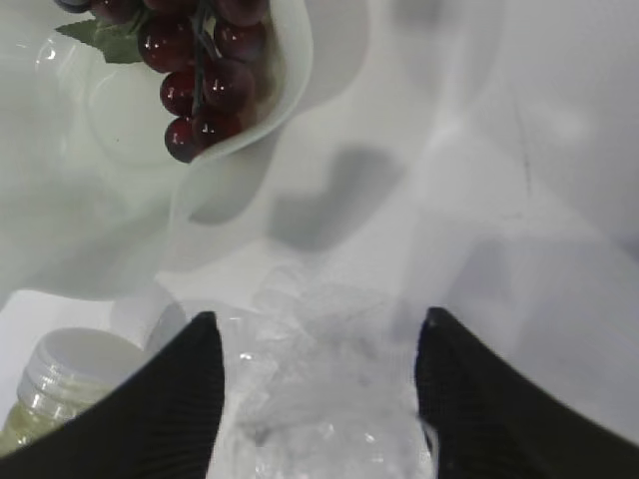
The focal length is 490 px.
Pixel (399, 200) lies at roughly 6.7 inches from the camera.
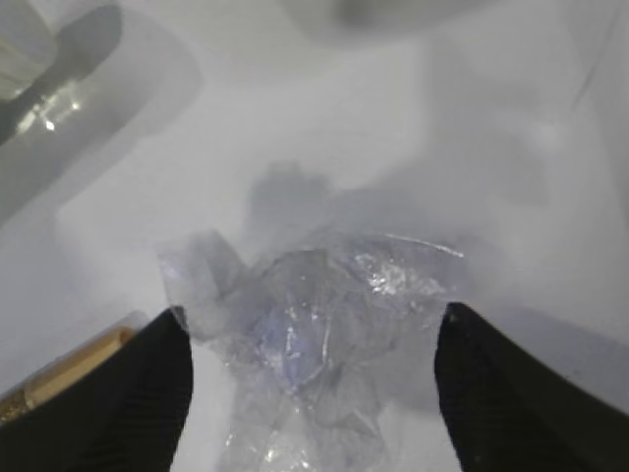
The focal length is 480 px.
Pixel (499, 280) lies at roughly 5.3 inches from the camera.
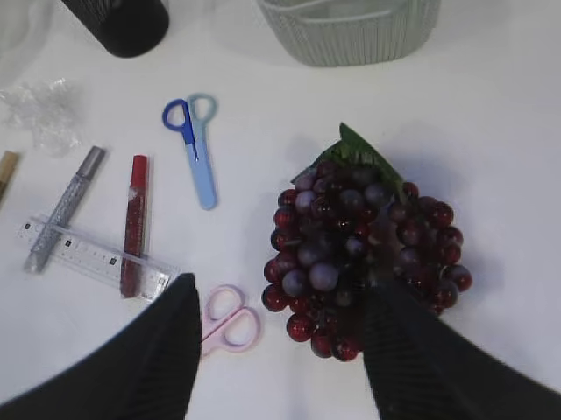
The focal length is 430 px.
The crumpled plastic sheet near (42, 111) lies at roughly 18.3 inches from the camera.
